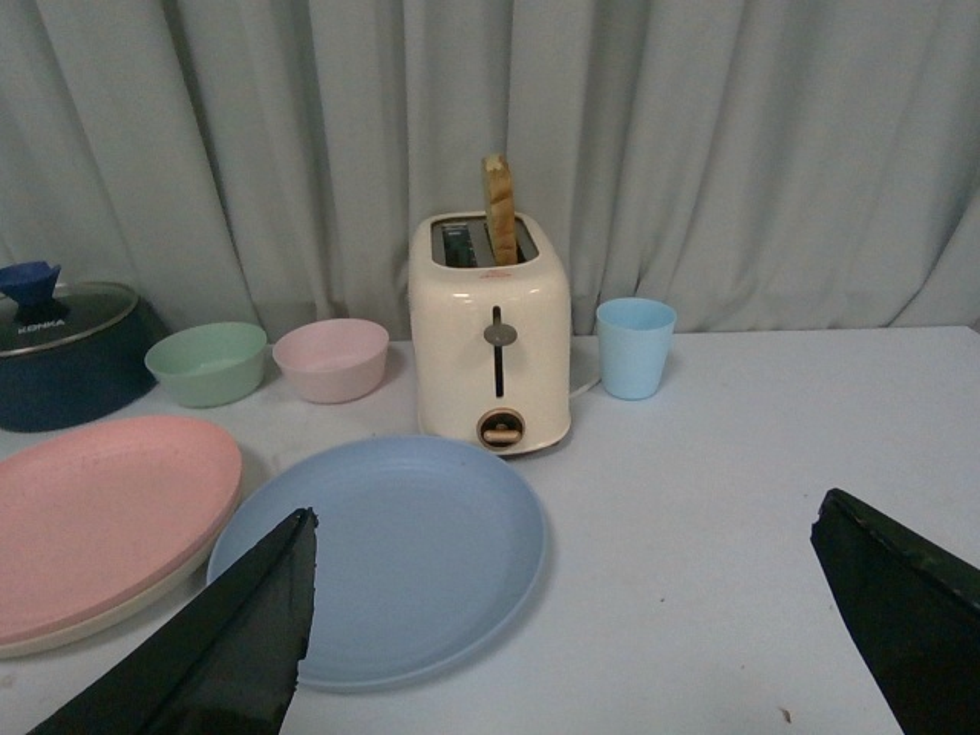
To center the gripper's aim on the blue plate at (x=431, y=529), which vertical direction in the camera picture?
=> down
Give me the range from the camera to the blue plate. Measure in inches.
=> 18.0 in
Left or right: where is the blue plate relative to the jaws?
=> left
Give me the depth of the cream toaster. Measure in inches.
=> 17.8 in
